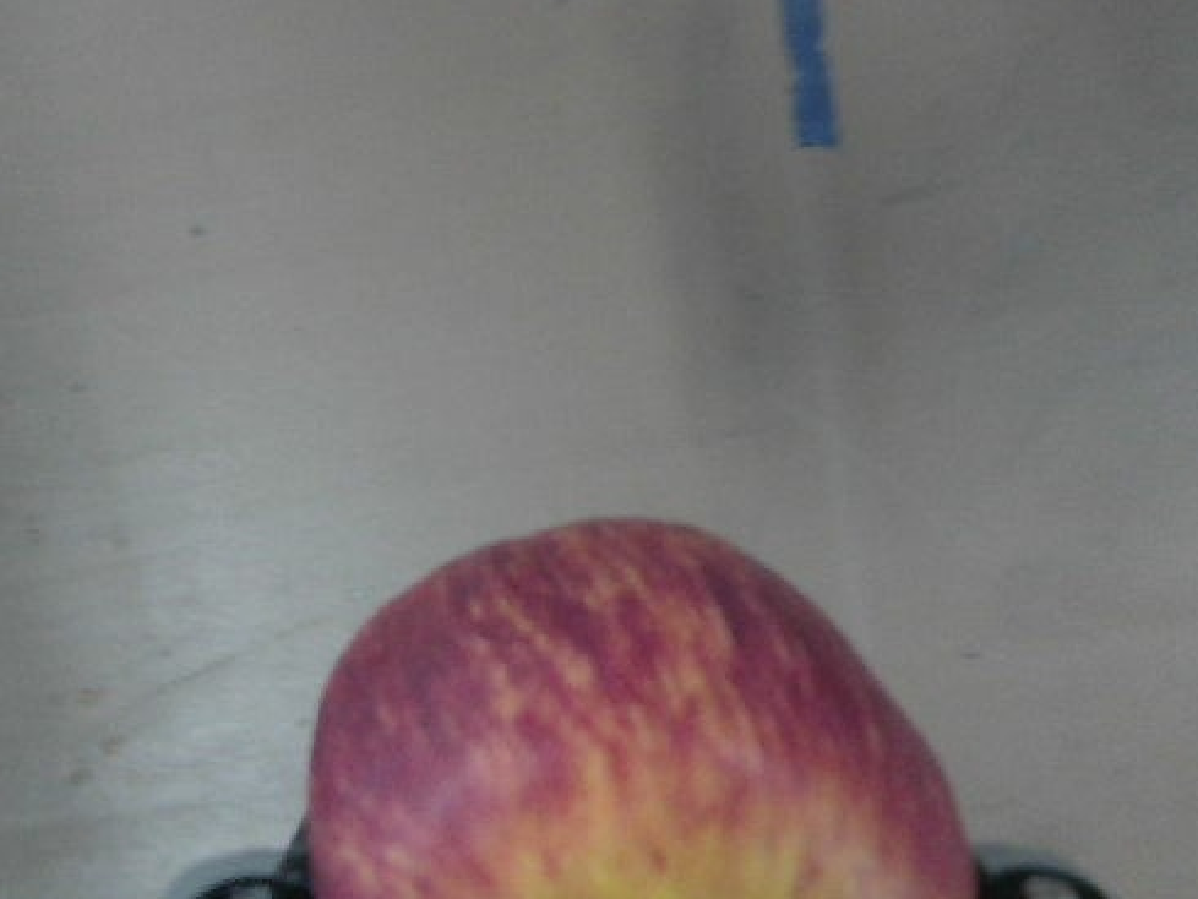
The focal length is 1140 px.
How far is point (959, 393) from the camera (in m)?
0.282
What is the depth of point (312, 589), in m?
0.287
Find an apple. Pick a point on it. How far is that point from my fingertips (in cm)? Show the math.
Where the fingertips would meet: pixel (598, 780), depth ≈ 16.0 cm
Apple: pixel (599, 743), depth ≈ 10.8 cm
Forward = object depth − fingertip depth = 10.8 − 16.0 = -5.2 cm
Right of the fingertips ≈ -0.4 cm
Down from the fingertips ≈ -2.2 cm
Total distance = √(forward² + right² + down²) = √((-5.2)² + (-0.4)² + (-2.2)²) = 5.7 cm
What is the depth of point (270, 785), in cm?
29.0
